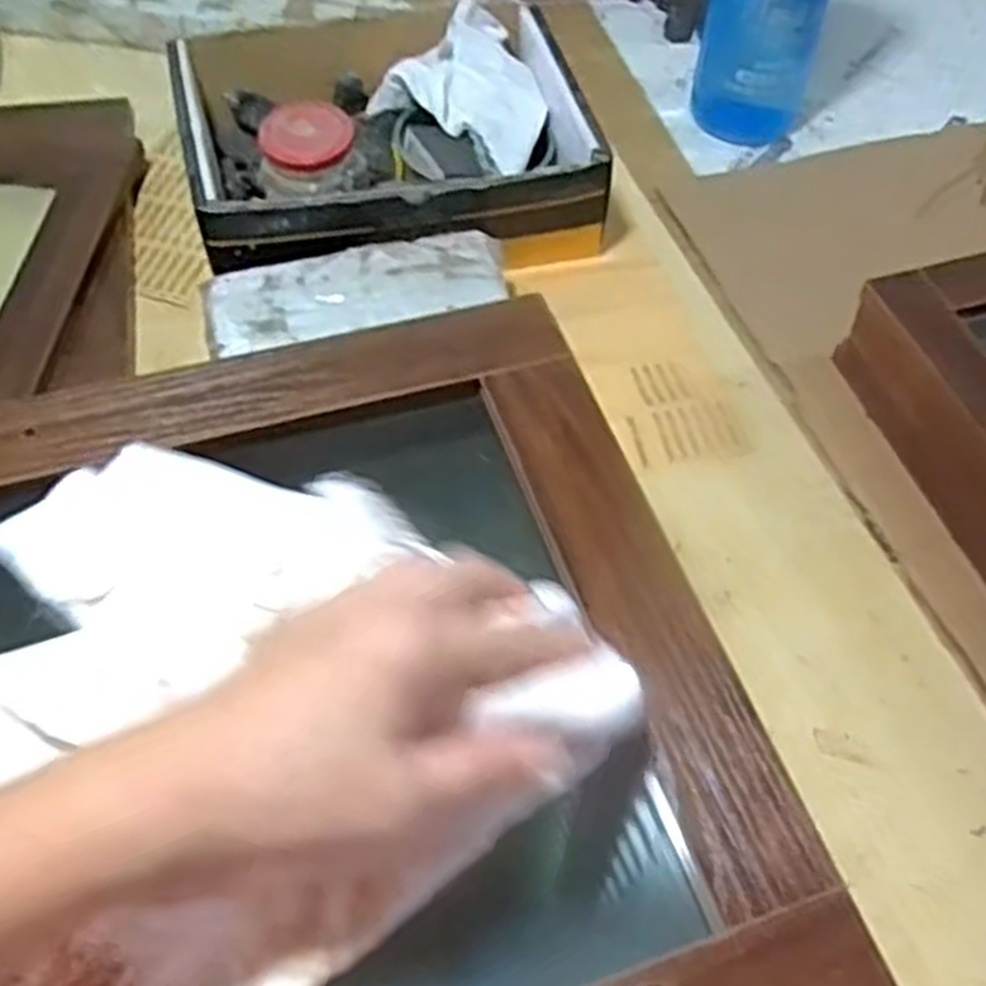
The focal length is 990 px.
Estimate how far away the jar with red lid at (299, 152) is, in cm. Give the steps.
Opposite edges: (255, 137), (355, 137)
Real size ≈ 7.1 cm
Size in pixels = 355 − 255 = 100 px
Distance from the camera = focal length × real size ÷ size in pixels = 990 × 7.1 ÷ 100 = 70.3 cm
